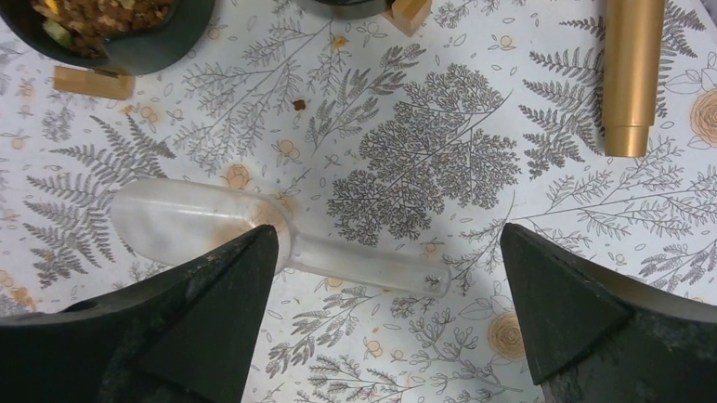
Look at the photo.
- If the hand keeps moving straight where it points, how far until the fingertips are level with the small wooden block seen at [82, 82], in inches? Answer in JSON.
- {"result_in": 5.1}
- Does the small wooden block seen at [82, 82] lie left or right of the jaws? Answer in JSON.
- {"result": "left"}
